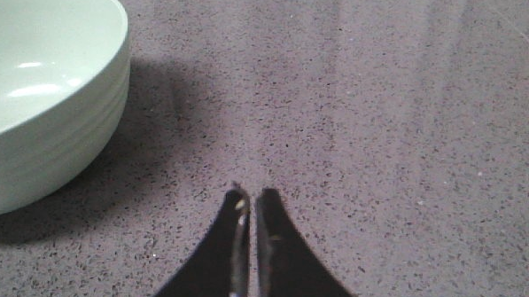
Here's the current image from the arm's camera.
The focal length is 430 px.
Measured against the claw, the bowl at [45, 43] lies left.
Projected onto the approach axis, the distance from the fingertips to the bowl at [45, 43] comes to 25 centimetres.
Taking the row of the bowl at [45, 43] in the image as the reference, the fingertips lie below it.
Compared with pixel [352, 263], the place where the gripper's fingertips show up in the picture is higher.
